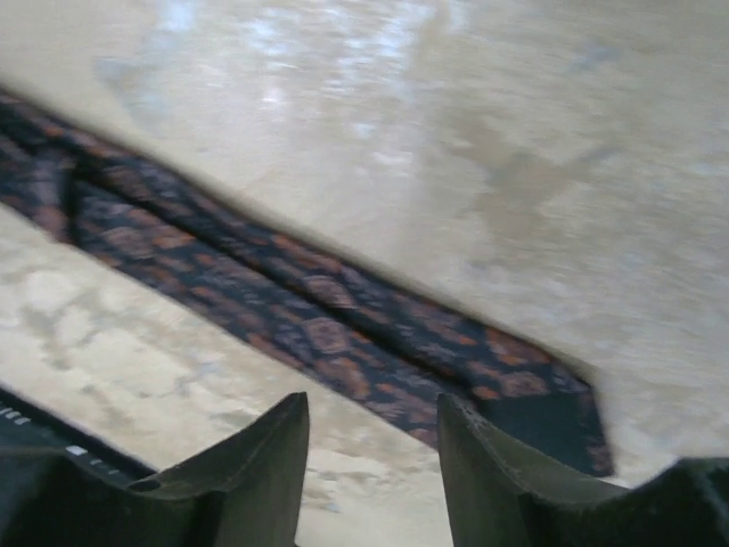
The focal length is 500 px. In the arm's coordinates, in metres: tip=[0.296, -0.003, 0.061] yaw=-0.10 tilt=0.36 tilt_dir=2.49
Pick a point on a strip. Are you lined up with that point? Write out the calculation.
Strip: at (392, 348)
Going straight down, the gripper lands at: (412, 306)
Error right in the image ≈ -0.008 m
Error up in the image ≈ -0.023 m
Image right, in the arm's axes = (cos(yaw), sin(yaw)) = (cos(-0.10), sin(-0.10)) = (0.995, -0.100)
Image up, in the arm's axes = (-sin(yaw), cos(yaw)) = (0.100, 0.995)
Move = error right * image right + error up * image up = -0.008 * (0.995, -0.100) + (-0.023) * (0.100, 0.995) = (-0.010, -0.022) m
Target = tip + move = (0.296, -0.003) + (-0.010, -0.022) = (0.286, -0.025) m
Distance to move = sqrt((-0.010)^2 + (-0.022)^2) = 0.024 m
Lined up (within 0.02 m)? 0.024 >= 0.02, so no
